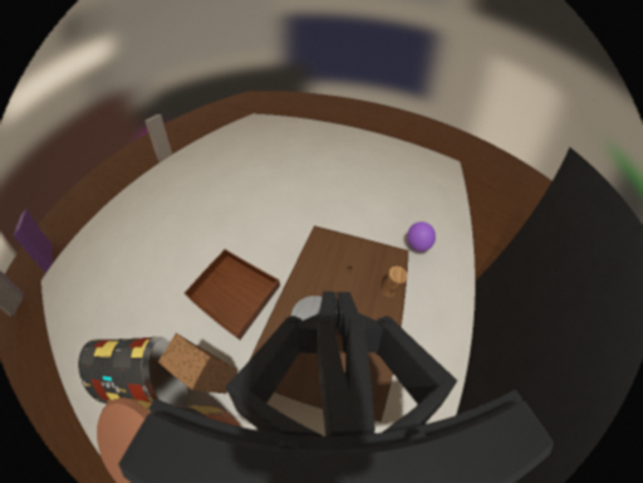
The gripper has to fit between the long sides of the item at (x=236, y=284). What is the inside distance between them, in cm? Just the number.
8
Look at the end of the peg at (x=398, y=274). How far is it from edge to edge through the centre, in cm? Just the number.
2
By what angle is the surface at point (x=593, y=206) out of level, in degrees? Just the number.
90
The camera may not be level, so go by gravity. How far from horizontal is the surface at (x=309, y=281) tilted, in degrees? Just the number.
0
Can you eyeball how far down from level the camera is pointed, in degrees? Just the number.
49
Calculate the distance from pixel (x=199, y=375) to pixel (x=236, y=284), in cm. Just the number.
13
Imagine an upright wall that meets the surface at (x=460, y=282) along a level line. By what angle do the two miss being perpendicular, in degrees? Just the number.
0
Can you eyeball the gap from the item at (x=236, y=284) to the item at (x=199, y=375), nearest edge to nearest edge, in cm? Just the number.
3
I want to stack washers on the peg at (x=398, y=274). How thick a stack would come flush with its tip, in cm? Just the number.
3
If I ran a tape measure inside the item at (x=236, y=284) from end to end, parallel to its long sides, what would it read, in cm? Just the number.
9
